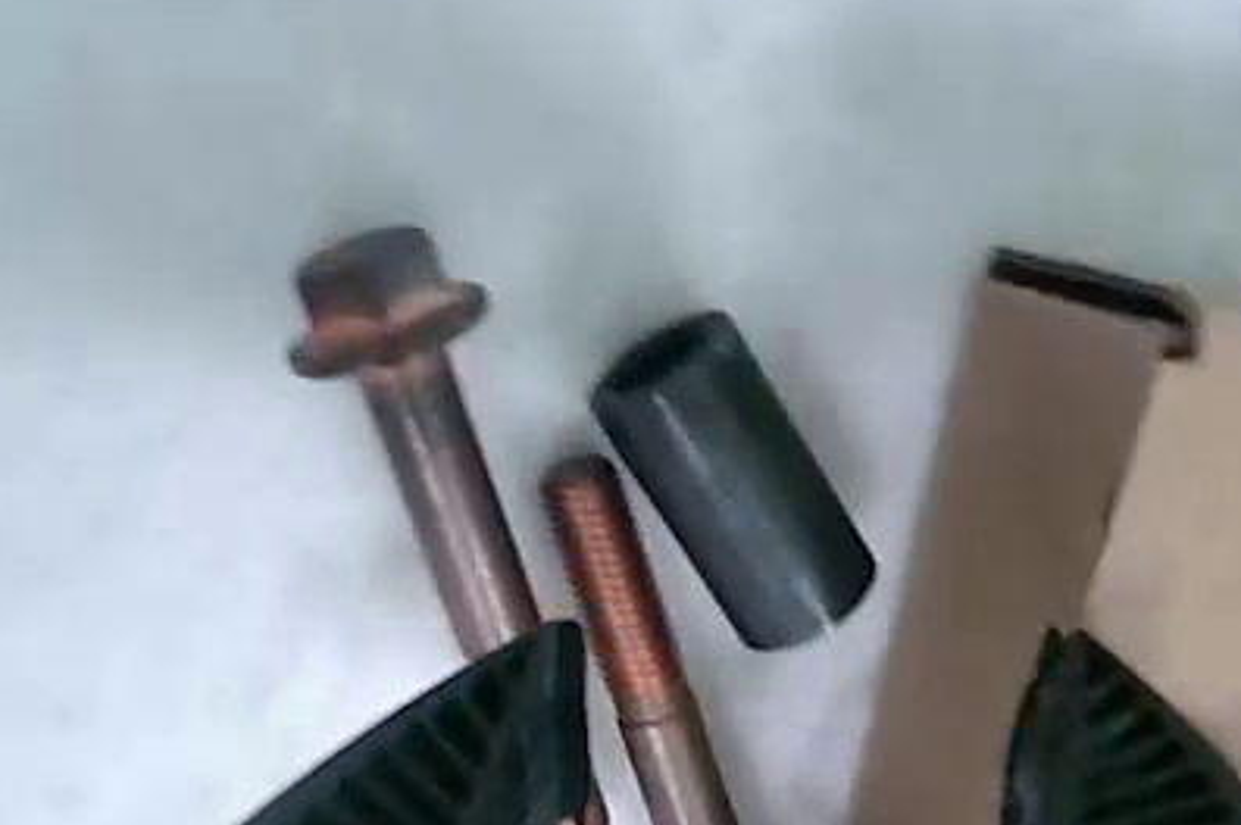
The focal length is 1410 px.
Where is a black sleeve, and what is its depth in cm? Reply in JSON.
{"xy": [733, 482], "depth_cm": 14.5}
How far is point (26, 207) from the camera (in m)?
0.14
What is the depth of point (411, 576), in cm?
15.5
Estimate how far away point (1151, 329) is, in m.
0.14
